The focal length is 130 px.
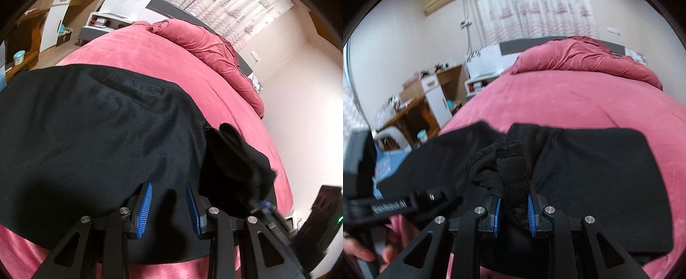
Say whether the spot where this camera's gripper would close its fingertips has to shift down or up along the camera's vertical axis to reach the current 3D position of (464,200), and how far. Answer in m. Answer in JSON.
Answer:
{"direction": "down", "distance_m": 0.034}

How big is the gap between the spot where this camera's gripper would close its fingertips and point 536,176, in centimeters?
4.5

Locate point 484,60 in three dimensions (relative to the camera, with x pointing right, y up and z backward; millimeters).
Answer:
(-405, 1250, -1527)

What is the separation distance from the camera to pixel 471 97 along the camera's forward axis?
1577 mm

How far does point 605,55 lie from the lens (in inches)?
28.03

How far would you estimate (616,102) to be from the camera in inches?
12.87

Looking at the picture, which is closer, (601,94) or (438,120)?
(601,94)

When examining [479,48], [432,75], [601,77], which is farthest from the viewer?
[479,48]

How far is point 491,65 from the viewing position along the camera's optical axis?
1562 millimetres

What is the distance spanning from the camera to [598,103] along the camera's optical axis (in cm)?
33.2

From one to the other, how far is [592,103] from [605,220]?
0.36 metres

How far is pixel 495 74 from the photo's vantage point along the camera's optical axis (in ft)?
4.92

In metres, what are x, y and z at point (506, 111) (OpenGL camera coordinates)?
(-0.020, 0.111, -0.376)

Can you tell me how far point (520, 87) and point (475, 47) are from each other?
5.438 ft

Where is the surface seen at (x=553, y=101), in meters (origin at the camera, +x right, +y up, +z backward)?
(0.125, 0.151, -0.380)

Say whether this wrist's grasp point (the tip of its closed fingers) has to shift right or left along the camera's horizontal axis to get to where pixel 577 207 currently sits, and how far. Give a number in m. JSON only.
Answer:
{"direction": "right", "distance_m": 0.066}

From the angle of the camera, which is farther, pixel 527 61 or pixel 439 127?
pixel 439 127

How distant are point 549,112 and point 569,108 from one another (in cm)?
6.1

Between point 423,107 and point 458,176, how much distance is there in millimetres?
1284

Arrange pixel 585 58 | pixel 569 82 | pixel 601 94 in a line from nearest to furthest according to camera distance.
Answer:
pixel 601 94, pixel 569 82, pixel 585 58

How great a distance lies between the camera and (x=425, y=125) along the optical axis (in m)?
1.19

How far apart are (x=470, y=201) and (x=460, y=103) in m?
1.95

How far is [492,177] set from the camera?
102 mm

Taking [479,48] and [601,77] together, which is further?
[479,48]

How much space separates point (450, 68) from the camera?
4.927 ft

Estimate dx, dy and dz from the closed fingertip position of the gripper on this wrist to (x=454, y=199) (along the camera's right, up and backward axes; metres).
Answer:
(-0.083, -0.034, -0.034)

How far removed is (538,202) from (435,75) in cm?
171.7
